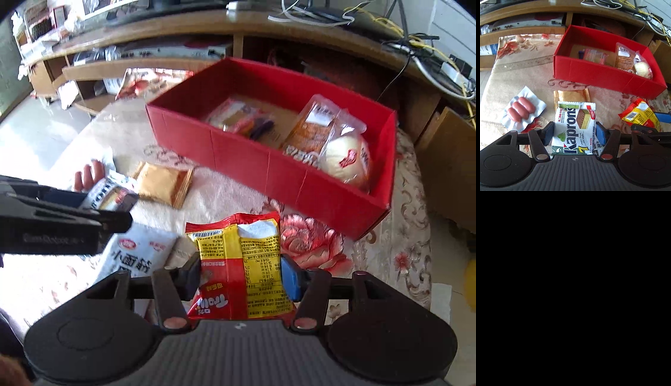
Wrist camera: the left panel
I need to know: is the white noodle-snack pack located at (137, 252) nearer the camera than the spot at (126, 151) is?
Answer:
yes
I'd like to know which is nearer the camera: the spot at (113, 49) or the spot at (210, 253). Reply in plain English.
Answer:
From the camera's viewpoint, the closer of the spot at (113, 49) and the spot at (210, 253) is the spot at (210, 253).
Judging by depth only, is the round bun located at (346, 159) nearer to the viewer than the spot at (106, 135)?
Answer:
yes
Judging from the image, how far is the round bun located at (346, 159) from the spot at (284, 368), in inches? Reply in plain English.
Answer:
The distance from the round bun located at (346, 159) to the spot at (284, 368) is 7.6 inches.
